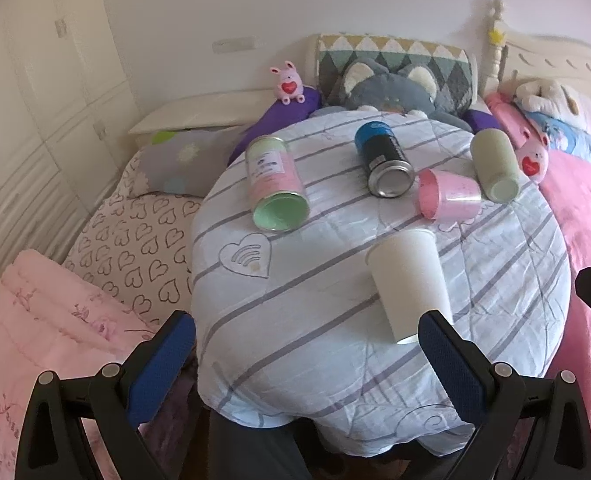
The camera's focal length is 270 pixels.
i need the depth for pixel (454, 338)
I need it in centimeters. Pixel (454, 338) sits about 8.1 cm away.
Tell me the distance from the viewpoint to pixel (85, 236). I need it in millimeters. Roughly 1025 mm.
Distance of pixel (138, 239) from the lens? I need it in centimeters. It's roughly 95.8 cm from the lens.
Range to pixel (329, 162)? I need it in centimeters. Close to 40.3 cm.
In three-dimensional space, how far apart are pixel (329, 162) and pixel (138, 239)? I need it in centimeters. Looks like 88.9 cm.
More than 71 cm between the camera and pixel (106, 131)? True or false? True
